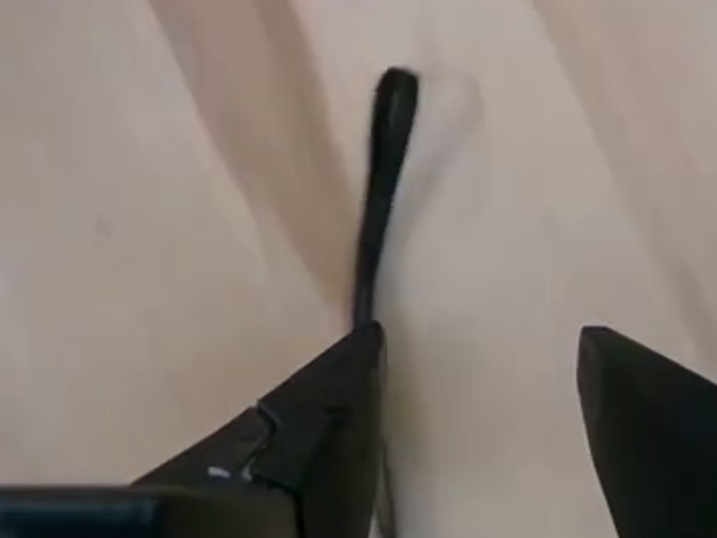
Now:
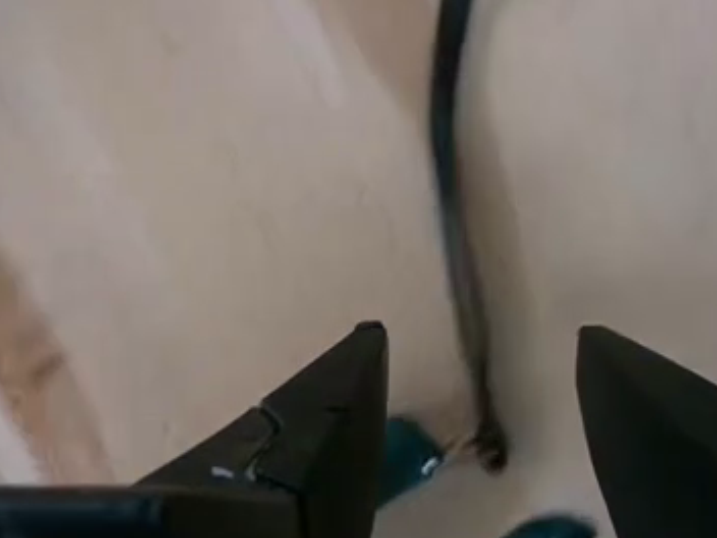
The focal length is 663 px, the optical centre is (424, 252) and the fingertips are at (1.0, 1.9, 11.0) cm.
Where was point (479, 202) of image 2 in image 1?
[393, 377]
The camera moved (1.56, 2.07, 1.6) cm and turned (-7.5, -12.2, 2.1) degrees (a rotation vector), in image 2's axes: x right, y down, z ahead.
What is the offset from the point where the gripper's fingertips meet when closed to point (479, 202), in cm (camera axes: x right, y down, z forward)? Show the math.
Same point in image 1: (393, 377)
Lens distortion: small
With the camera's turn undone = (393, 377) rotated by (7.5, 12.2, -2.1) degrees = (538, 288)
Parallax in y = 288 − 202 = 86 px
Pixels from centre = 288 − 252 = 36 px
Depth = (focal length × move down − pixels from centre × move ahead) / parallax = (663 × 2.07 − 36 × 1.6) / 86 = (1372.41 − 57.6) / 86 = 1314.81 / 86 = 15.3 cm
Right of the camera = (x − centre x) × depth / focal length = (479 − 424) × 15.3 / 663 = 1.3 cm
Down from the camera = (y − centre y) × depth / focal length = (202 − 252) × 15.3 / 663 = -1.2 cm
From the fingertips = (right, down, depth) − fingertips = (1.3, -1.2, 15.3) − (1.0, 1.9, 11.0) = (0.3, -3.1, 4.3) cm
Is that point where the fingertips would close? no
